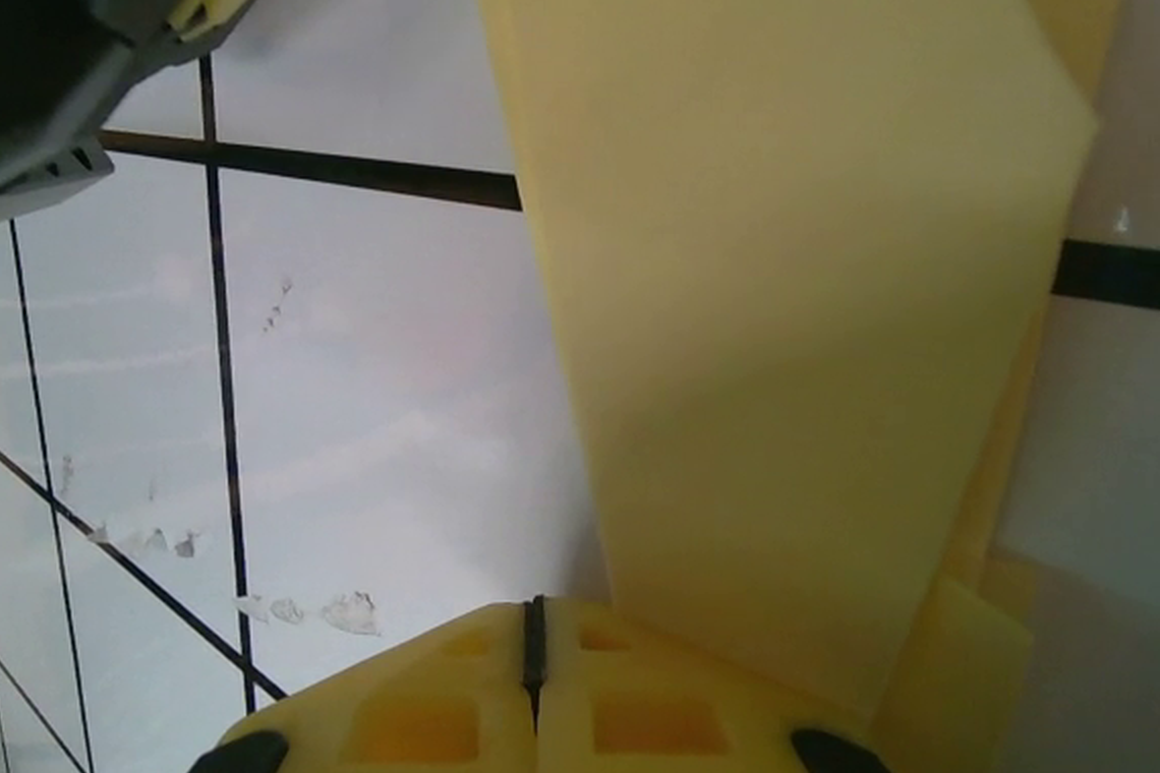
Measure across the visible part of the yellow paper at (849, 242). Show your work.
Real size: about 4.9 cm
Edges: (551, 308), (1070, 194)
Size in the image = sqrt((1070 - 551)^2 + (308 - 194)^2) = 531 px
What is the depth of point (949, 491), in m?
0.07
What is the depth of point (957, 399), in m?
0.06
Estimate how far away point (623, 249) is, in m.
0.08
